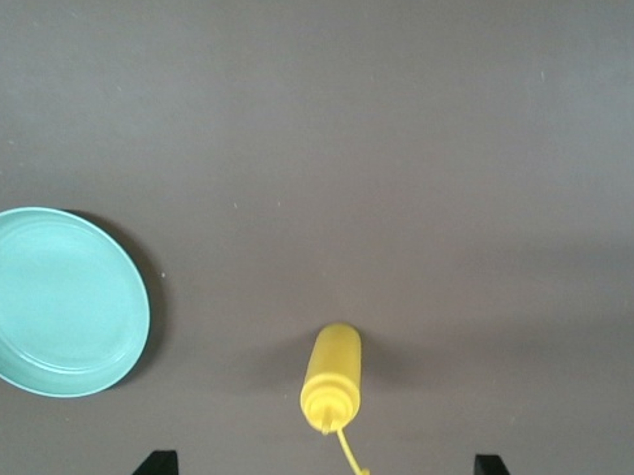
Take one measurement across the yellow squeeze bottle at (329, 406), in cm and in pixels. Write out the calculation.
Real size ≈ 4.5 cm
Edges: (302, 408), (359, 404)
Apparent size = √((359 − 302)² + (408 − 404)²) = 57 px
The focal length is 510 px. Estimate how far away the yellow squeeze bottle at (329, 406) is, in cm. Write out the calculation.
Depth = focal length × real size / apparent size = 510 × 4.5 / 57 = 40.3 cm
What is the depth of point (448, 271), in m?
0.51
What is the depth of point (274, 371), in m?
0.54
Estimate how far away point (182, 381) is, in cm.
54.5
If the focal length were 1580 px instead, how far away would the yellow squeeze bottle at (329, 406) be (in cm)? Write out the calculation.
Depth = focal length × real size / apparent size = 1580 × 4.5 / 57 = 124.7 cm
